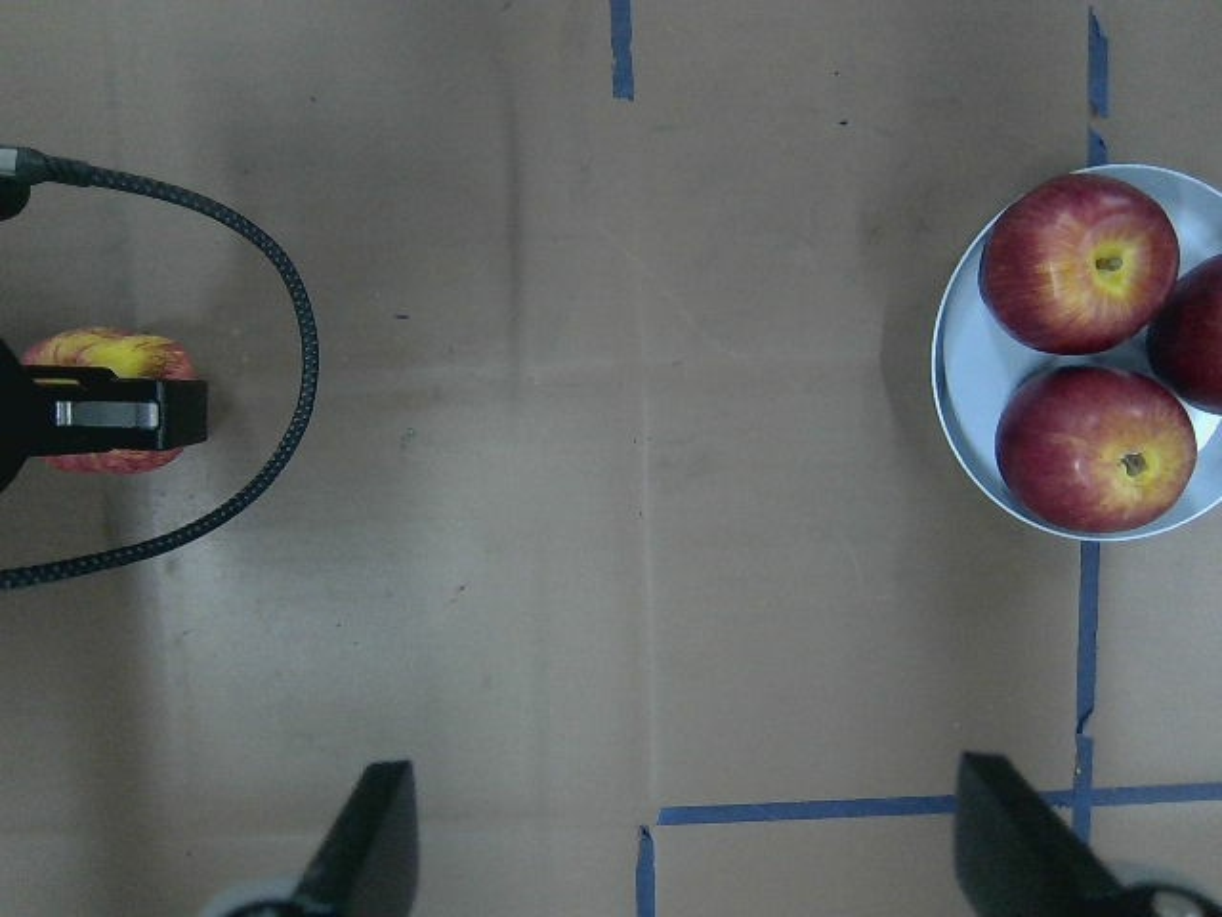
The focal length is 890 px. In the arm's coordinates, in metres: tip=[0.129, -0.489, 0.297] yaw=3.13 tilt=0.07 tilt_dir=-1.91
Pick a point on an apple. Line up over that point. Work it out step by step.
Apple: pixel (1079, 262)
Going straight down, the gripper lands at: (632, 552)
Offset right in the image ~ 0.186 m
Offset up in the image ~ 0.127 m
Image right, in the arm's axes = (cos(yaw), sin(yaw)) = (cos(3.13), sin(3.13)) = (-1.000, 0.012)
Image up, in the arm's axes = (-sin(yaw), cos(yaw)) = (-0.012, -1.000)
Move = offset right * image right + offset up * image up = 0.186 * (-1.000, 0.012) + 0.127 * (-0.012, -1.000) = (-0.188, -0.125) m
Target = tip + move = (0.129, -0.489) + (-0.188, -0.125) = (-0.059, -0.614) m
Distance to move = sqrt((-0.188)**2 + (-0.125)**2) = 0.226 m
Lined up before the move (within 0.02 m)? 0.226 >= 0.02, so no
